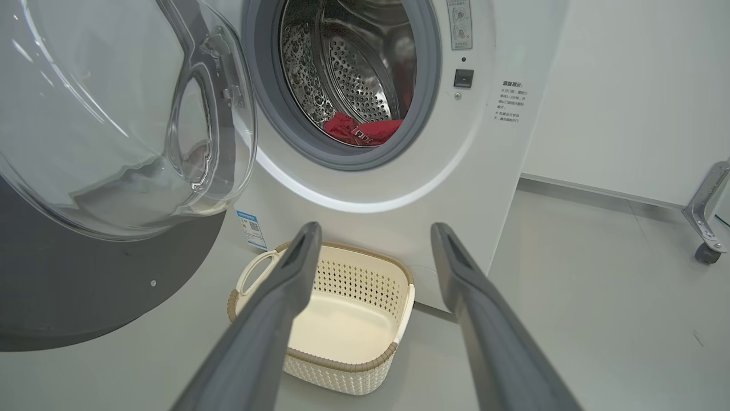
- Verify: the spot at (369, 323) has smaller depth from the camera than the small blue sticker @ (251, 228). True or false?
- true
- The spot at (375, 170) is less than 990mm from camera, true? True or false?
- true
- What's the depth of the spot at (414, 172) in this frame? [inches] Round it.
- 17in, roughly.
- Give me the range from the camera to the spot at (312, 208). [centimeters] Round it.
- That's 54cm.
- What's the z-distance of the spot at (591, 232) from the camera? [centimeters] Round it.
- Maybe 77cm.
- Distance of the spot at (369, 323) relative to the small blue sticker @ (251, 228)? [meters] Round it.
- ~0.35m
